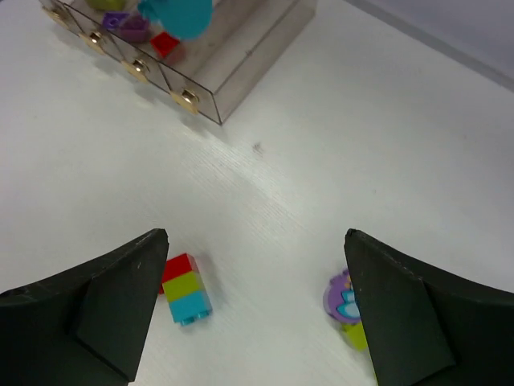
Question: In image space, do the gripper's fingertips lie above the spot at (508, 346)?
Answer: Yes.

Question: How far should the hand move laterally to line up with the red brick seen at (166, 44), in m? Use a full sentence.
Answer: Taken left-right from the claw, the red brick seen at (166, 44) is located 0.116 meters to the left.

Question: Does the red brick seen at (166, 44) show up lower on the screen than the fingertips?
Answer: No.

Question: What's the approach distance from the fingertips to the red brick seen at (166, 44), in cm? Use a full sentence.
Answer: Projected onto the approach axis, the distance from the fingertips to the red brick seen at (166, 44) comes to 32.9 centimeters.

